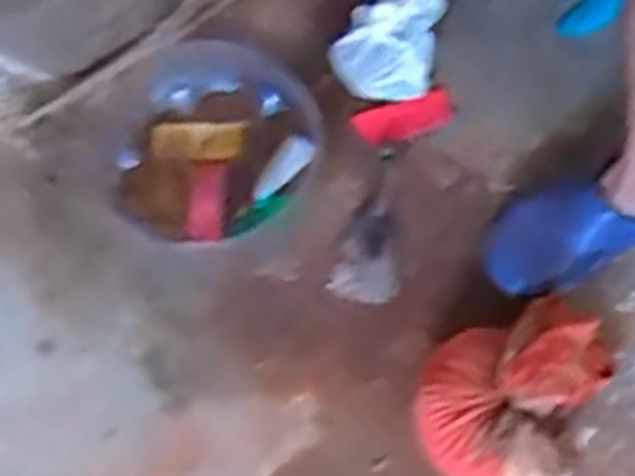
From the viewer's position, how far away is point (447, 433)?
3.052 ft

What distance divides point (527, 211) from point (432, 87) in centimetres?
20.0

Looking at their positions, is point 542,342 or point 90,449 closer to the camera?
point 542,342

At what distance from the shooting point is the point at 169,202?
44.01 inches

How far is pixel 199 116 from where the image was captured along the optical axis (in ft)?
3.697

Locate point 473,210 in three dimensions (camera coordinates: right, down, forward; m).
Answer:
(0.174, -0.031, 1.097)

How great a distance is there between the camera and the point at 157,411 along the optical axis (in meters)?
1.054

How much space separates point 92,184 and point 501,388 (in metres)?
0.489

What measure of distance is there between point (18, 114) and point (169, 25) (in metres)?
0.205

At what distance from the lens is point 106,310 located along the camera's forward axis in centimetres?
109.2

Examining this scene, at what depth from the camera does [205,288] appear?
3.485 feet

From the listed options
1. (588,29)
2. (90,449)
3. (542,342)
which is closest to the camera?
(542,342)

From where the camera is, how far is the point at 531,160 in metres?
1.109

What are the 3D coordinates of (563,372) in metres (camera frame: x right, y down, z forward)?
(0.234, 0.128, 0.921)

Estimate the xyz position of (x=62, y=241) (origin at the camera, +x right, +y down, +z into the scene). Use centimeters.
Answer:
(-27.8, 0.5, 110.5)

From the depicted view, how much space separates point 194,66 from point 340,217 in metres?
0.241

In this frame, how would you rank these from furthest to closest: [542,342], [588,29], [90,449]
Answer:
[588,29]
[90,449]
[542,342]

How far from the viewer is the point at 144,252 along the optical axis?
3.512 ft

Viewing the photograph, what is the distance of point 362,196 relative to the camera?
112.7 centimetres

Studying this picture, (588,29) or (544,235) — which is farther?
(588,29)

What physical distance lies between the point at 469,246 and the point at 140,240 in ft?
1.170

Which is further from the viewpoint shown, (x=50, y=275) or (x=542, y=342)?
(x=50, y=275)

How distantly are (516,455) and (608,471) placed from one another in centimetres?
12.5
